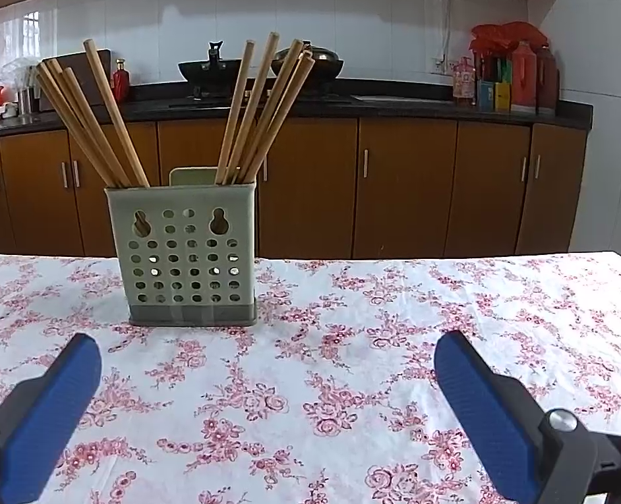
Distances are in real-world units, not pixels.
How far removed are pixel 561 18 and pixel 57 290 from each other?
2.327m

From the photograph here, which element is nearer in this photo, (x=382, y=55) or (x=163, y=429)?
(x=163, y=429)

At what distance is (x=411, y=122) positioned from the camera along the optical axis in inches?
57.54

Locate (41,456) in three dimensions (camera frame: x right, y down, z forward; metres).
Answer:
(-0.058, 0.047, 0.067)

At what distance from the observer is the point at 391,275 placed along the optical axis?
1.637 feet

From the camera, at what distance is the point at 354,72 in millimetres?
1886

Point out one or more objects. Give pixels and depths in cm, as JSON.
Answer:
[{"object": "table", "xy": [529, 345], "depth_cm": 35.9}, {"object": "pale green perforated utensil holder", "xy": [185, 251], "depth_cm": 34.6}]

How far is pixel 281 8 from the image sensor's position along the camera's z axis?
1722 mm

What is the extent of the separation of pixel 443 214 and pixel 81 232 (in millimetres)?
1512

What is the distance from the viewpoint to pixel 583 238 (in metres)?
1.662

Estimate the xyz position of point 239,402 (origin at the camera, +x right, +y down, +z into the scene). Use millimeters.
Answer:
(-51, 115, 289)

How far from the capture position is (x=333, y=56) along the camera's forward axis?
1.539 meters

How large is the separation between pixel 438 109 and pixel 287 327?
4.480 ft

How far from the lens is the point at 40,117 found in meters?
1.466

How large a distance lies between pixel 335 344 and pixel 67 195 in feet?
4.868

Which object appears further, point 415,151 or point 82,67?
point 82,67

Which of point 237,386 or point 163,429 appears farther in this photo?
point 237,386

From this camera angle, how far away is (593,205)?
5.132ft
